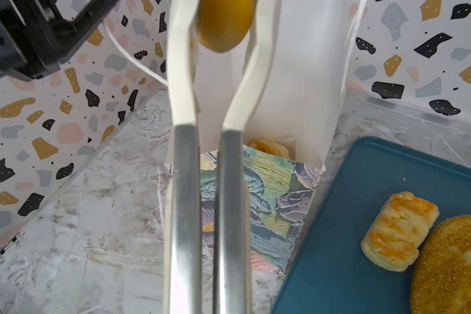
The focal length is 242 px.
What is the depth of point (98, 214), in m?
0.484
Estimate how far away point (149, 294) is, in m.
0.394
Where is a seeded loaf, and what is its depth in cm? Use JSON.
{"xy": [468, 278], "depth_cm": 28.0}
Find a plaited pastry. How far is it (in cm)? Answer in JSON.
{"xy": [399, 230], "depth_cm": 32.6}
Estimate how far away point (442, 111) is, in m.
0.472
